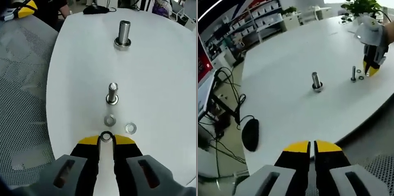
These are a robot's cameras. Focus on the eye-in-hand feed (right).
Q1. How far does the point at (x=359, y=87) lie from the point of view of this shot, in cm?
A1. The depth is 29.2 centimetres.

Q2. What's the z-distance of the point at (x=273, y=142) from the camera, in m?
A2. 0.282 metres from the camera.

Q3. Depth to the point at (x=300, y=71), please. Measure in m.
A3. Around 0.437 metres.

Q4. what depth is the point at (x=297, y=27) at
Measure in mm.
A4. That's 1029 millimetres.

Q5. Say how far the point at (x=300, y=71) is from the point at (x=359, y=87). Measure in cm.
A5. Best guess: 24.5 centimetres.

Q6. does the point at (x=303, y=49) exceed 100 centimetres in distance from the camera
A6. no

